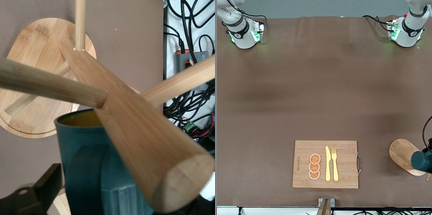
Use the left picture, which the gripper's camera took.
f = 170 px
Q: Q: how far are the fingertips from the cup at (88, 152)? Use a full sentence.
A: The gap between the jaw tips and the cup at (88, 152) is about 8.0 cm.
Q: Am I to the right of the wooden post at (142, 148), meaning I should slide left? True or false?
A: False.
